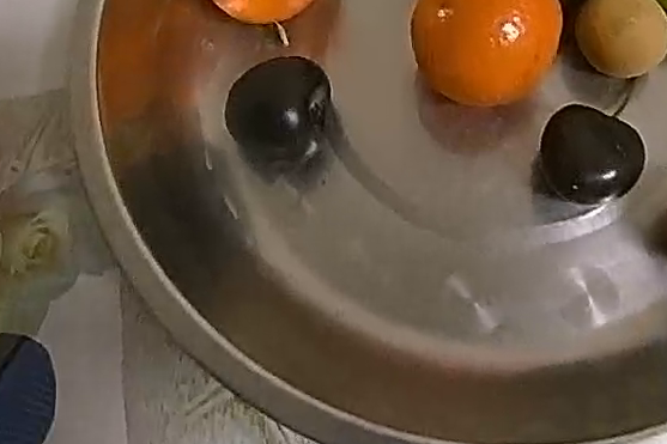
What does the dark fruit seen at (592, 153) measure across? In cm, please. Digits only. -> 2.7
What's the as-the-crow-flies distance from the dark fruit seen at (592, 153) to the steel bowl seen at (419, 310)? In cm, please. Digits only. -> 5.8
